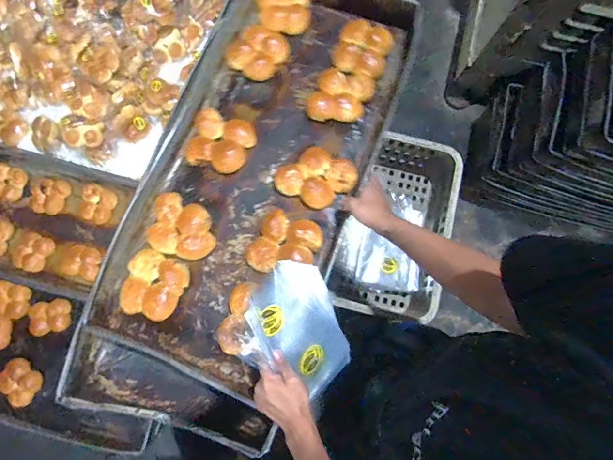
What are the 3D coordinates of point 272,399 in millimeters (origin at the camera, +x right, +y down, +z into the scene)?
(-48, 240, 509)

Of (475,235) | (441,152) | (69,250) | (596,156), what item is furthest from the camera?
(475,235)

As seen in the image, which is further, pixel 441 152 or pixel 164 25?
pixel 164 25

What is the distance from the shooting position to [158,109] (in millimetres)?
1189

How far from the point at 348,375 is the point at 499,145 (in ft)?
3.661

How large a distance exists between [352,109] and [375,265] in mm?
376

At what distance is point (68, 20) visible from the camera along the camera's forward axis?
1.263m

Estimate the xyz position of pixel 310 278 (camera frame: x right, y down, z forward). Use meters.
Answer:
(0.007, 0.077, 0.574)

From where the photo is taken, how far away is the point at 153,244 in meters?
0.667

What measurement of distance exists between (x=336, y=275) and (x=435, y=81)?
116.9 centimetres

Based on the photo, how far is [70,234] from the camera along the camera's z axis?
3.836ft

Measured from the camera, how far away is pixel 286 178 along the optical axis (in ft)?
2.165

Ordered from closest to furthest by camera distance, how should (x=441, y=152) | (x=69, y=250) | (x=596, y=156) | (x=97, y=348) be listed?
1. (x=97, y=348)
2. (x=441, y=152)
3. (x=596, y=156)
4. (x=69, y=250)

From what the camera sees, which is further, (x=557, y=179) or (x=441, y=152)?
(x=557, y=179)

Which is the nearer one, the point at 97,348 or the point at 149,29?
the point at 97,348

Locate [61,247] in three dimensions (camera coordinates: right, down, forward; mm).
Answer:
(-788, 55, 1155)

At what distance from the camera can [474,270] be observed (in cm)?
46.7

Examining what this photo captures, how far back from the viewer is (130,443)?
1.092 m

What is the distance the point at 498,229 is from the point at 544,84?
2.057ft

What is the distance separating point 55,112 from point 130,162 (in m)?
0.349

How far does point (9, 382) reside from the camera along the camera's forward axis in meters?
1.048

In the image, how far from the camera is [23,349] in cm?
110.1

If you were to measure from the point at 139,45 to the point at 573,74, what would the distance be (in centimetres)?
139.8
